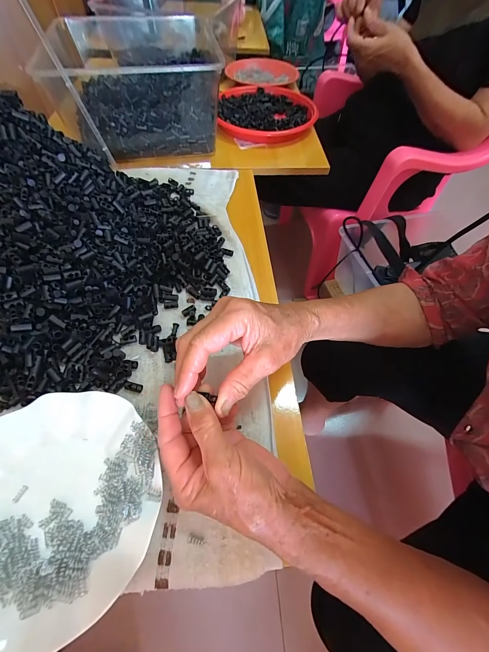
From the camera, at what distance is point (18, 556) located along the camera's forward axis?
0.23m

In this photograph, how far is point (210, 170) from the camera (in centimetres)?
53.2

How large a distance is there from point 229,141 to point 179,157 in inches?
5.11

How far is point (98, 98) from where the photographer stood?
1.930 ft

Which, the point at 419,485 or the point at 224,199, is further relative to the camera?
the point at 419,485

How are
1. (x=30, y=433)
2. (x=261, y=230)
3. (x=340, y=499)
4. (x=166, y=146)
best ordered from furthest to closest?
(x=340, y=499)
(x=166, y=146)
(x=261, y=230)
(x=30, y=433)

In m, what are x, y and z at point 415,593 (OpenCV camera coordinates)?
(0.125, 0.196, 0.206)

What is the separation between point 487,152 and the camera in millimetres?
619

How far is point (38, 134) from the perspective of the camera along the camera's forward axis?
0.38 metres

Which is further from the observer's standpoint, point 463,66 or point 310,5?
point 310,5

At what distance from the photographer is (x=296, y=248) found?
1202 mm

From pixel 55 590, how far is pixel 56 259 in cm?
31.1

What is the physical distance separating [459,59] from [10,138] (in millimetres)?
811

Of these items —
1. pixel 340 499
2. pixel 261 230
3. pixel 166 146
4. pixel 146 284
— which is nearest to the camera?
pixel 146 284

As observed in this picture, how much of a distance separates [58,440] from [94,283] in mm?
181

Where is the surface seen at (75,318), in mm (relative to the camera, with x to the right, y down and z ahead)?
(-196, -9, 326)

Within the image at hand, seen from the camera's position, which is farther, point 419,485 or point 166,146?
point 419,485

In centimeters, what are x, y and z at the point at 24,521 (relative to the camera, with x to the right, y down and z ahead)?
(-19.0, 16.9, 24.3)

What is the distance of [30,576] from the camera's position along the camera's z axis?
8.63 inches

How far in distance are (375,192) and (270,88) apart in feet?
1.23

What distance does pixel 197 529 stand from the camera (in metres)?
0.25

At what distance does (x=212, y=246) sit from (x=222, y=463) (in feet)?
0.99

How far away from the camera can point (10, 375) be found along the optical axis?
0.965 ft
